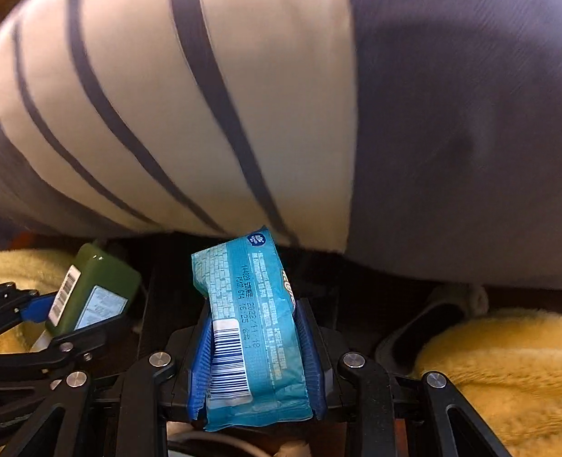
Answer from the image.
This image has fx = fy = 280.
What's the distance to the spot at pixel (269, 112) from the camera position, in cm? Somewhere near 8.7 cm.
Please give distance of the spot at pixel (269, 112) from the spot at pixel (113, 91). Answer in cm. Roughly 6.2 cm in a straight line.
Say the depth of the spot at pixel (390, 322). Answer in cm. It's roughly 40.1 cm from the lens.
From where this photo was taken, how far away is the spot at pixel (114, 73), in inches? Approximately 3.1 in.
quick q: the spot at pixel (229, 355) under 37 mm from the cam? No
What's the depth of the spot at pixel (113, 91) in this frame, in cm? The spot at pixel (113, 91) sits about 8.5 cm away.
